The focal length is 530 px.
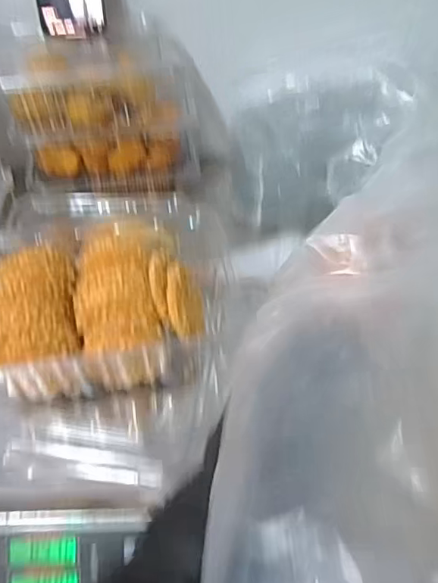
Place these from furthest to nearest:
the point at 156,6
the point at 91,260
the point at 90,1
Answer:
the point at 156,6, the point at 90,1, the point at 91,260

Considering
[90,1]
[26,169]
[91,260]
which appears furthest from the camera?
[26,169]

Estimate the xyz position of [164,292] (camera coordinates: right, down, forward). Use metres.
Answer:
(-0.049, 0.001, 0.463)

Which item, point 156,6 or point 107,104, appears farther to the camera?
point 156,6

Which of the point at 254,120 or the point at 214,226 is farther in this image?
the point at 214,226

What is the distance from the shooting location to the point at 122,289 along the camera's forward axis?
0.46 metres

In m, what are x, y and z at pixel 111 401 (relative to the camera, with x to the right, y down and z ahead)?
(-0.102, 0.104, 0.494)

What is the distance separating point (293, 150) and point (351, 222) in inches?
17.28

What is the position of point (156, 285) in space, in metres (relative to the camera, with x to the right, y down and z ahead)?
(-0.056, -0.005, 0.464)

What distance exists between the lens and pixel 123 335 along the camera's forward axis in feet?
1.41

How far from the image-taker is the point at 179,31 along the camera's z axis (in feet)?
2.77

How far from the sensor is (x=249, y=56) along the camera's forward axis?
852 millimetres

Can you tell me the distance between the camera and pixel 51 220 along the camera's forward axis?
68.3 centimetres

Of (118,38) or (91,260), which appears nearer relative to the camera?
(91,260)

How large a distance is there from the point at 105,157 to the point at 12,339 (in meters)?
0.35

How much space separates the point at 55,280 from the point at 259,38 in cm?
60.5

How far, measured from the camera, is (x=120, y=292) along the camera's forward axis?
45.8 cm

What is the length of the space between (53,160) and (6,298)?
310 millimetres

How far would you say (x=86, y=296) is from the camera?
1.499ft

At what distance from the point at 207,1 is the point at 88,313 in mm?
661

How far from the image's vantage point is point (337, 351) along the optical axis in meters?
0.24

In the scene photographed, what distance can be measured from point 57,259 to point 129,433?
18.4cm

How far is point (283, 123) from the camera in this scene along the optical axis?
2.441ft
